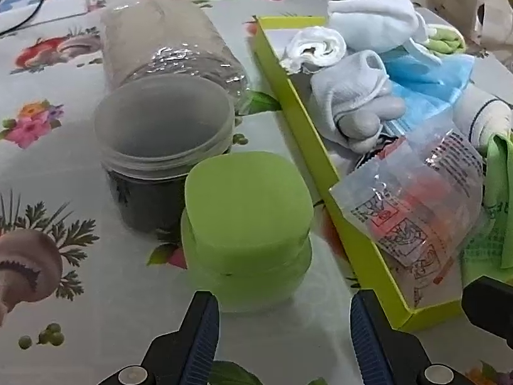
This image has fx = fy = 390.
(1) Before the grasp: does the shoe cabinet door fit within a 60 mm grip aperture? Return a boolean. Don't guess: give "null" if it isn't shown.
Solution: null
(2) Find the green lid. Give the pixel, then the depth in millimeters. Don't guess: give "null" if it isn't shown.
Solution: (247, 208), 127 mm
